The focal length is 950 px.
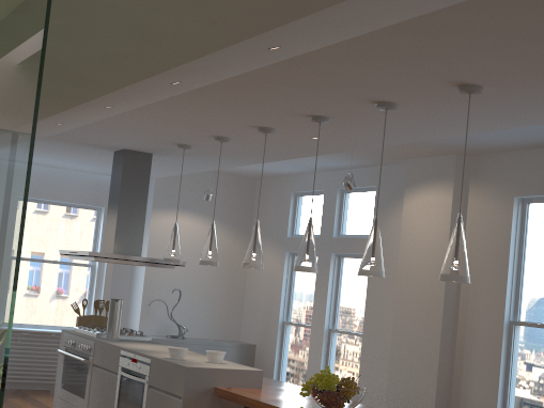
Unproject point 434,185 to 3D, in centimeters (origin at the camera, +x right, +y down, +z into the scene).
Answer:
(143, -16, 831)

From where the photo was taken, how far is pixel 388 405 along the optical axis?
8473 millimetres

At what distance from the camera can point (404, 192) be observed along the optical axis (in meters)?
8.68

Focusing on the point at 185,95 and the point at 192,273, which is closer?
the point at 185,95

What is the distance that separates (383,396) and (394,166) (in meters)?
2.18

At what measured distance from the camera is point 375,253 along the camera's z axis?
528cm

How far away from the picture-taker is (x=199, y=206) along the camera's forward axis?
11.2 metres

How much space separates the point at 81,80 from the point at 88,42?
77 centimetres

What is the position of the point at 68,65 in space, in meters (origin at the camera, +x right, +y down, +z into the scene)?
(-0.86, -0.58, 4.02)

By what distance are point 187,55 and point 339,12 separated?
81 centimetres

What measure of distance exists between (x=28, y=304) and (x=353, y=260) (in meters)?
3.83

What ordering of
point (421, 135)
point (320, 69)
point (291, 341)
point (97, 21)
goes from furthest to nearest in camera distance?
point (291, 341) → point (421, 135) → point (320, 69) → point (97, 21)

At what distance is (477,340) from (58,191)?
17.7 ft

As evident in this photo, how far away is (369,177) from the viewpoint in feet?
31.0

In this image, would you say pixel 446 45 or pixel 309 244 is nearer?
pixel 446 45

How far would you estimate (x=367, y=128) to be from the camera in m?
6.27

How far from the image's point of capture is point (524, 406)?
7.30 m

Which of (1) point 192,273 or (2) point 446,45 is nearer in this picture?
(2) point 446,45

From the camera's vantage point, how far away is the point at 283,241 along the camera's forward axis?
35.4ft

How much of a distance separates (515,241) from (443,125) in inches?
81.6

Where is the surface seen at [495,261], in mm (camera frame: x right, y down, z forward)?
(1819, 466, 7680)

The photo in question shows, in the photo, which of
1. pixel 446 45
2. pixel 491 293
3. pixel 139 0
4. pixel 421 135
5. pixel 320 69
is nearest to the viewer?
pixel 139 0

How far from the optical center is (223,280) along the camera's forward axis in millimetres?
11340
